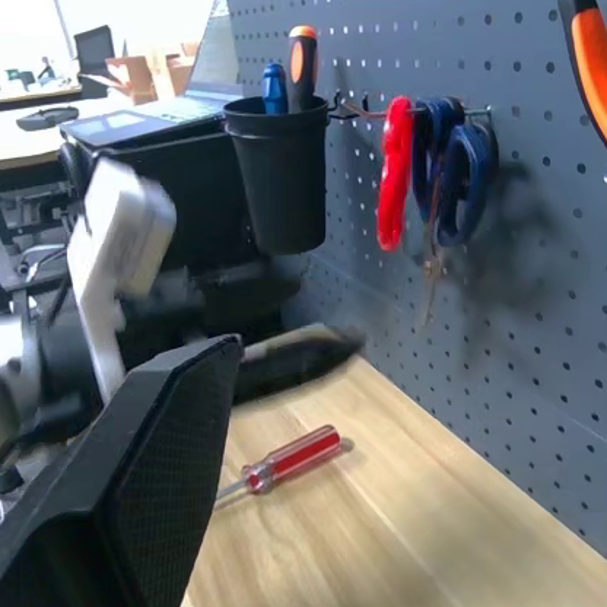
Prompt: Planning a pinch grasp: is the black cup @ <279, 148> narrower than the 4 centimeters finger gap? Answer yes or no.
Response: no

Prompt: Estimate the actual length of the black cup @ <279, 148>. (Unit: centimeters) No need to be exact. Leave out the unit.
Response: 11

